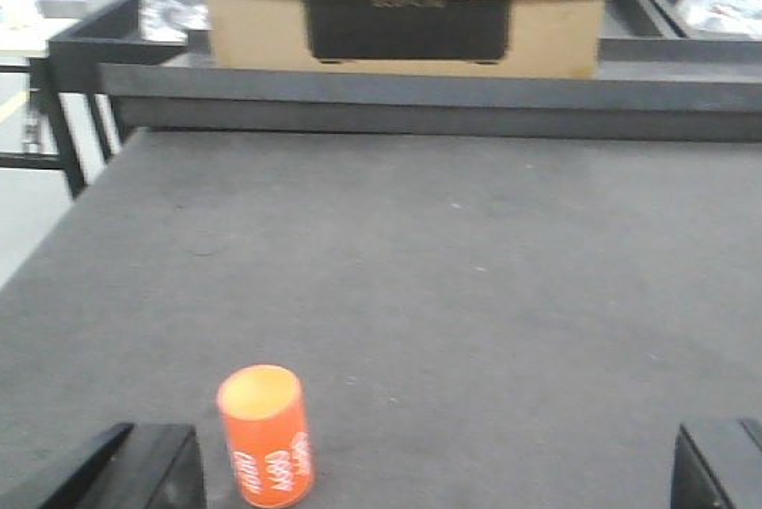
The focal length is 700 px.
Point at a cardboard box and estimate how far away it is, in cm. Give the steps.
Position in the image: (470, 13)
Opposite edges: (211, 15), (600, 15)
Apparent span = 600 - 211 = 389 px
Actual span ≈ 45.2 cm
Distance = focal length · actual span / apparent span = 700 · 45.2 / 389 = 81.3 cm
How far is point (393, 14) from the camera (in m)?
0.82
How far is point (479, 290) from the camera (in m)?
0.62
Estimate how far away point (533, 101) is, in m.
0.85
